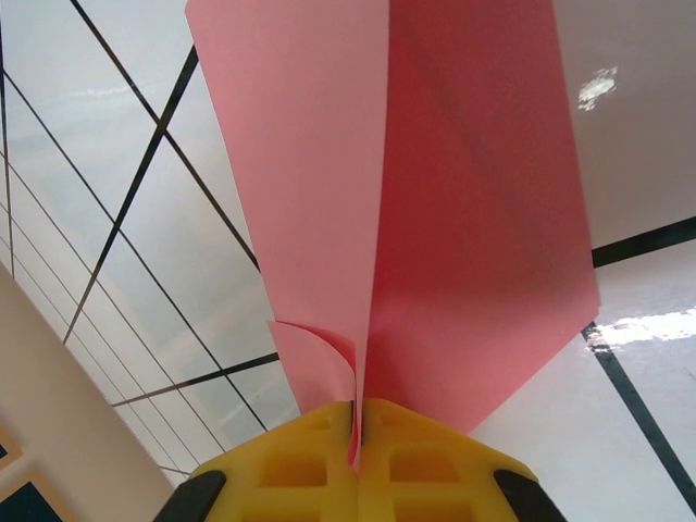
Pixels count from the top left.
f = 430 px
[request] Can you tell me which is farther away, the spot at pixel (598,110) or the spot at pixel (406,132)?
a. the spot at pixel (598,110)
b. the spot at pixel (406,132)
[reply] b.
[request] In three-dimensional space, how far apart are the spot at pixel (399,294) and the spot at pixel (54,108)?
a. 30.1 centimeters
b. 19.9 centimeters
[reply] b.
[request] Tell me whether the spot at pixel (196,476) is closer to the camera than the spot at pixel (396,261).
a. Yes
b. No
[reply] a.
